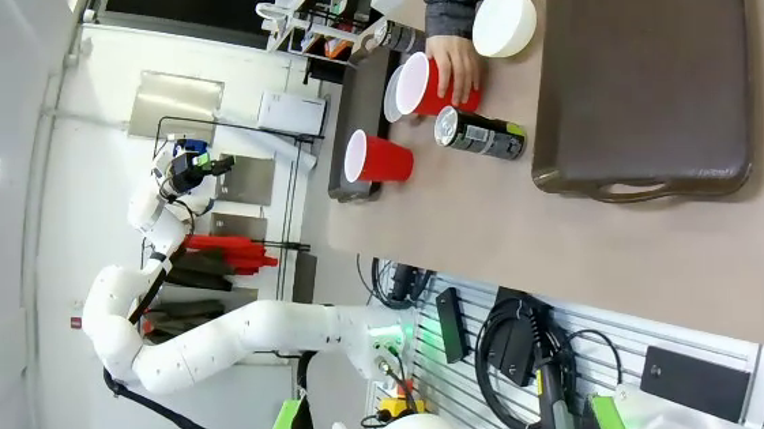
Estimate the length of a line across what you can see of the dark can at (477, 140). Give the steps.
Actual size ≈ 4.8 cm
Endpoints: (474, 153), (484, 118)
Size in the image = √((484 - 474)² + (153 - 118)²) = 36 px
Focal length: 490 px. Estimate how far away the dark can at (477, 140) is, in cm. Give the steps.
Distance from the camera = focal length · actual size / size in the image = 490 · 4.8 / 36 = 65.3 cm
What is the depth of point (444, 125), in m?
0.603
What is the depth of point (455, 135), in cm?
59.1
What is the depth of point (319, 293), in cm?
400.5
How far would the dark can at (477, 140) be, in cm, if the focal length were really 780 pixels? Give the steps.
Distance from the camera = focal length · actual size / size in the image = 780 · 4.8 / 36 = 104.0 cm
